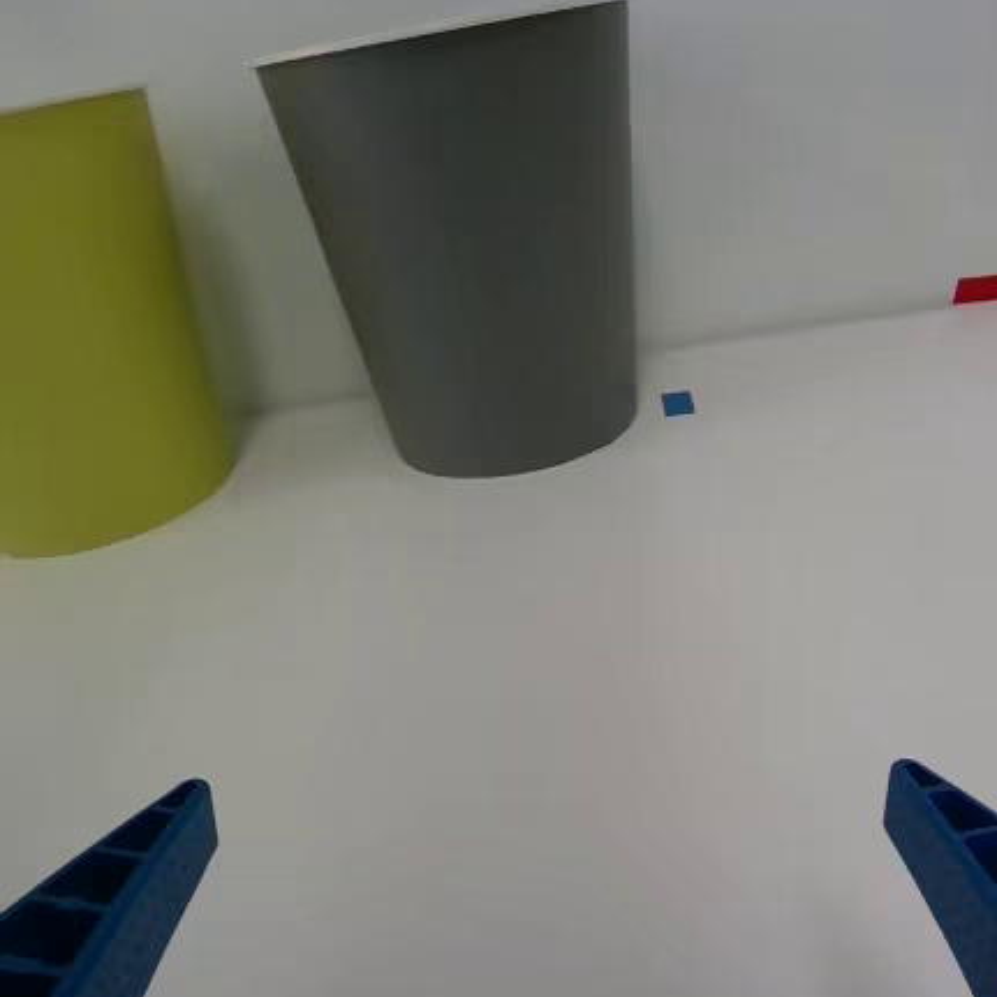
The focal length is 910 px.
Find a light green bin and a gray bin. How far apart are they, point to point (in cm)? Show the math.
Light green bin: at (91, 338), depth ≈ 47.7 cm
Gray bin: at (489, 230), depth ≈ 45.2 cm
Offset in the image plane ≈ 21.8 cm
Depth offset = 47.7 − 45.2 = 2.5 cm
Distance = √(offset in the image plane² + depth offset²) = √(21.8² + 2.5²) = 21.9 cm
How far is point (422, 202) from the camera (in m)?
0.442
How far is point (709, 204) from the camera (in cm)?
62.0
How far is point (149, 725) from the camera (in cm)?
37.0
